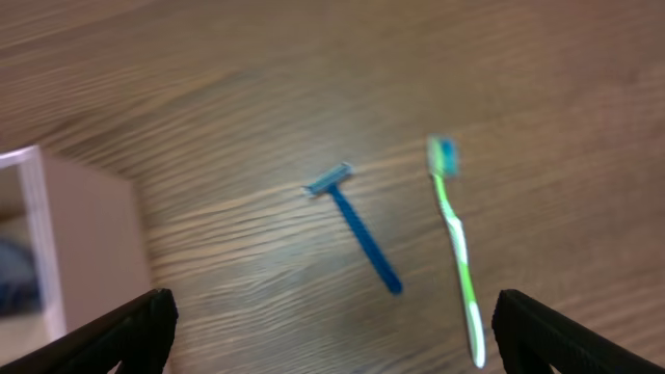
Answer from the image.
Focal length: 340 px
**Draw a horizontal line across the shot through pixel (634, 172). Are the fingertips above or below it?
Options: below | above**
below

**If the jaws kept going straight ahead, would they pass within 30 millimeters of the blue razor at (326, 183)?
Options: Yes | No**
No

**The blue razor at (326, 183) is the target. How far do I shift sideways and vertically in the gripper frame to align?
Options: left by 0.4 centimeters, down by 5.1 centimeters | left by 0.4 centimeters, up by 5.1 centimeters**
left by 0.4 centimeters, down by 5.1 centimeters

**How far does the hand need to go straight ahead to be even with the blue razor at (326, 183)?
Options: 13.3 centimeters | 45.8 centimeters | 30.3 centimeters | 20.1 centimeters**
20.1 centimeters

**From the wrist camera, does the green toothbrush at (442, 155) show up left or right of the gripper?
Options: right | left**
right

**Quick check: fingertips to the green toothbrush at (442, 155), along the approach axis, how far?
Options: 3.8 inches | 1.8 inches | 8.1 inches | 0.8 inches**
8.1 inches

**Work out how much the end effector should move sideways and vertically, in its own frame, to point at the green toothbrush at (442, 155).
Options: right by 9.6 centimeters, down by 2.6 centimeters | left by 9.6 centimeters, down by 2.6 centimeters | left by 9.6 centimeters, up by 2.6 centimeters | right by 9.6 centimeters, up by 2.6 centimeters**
right by 9.6 centimeters, down by 2.6 centimeters

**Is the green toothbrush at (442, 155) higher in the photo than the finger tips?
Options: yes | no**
yes

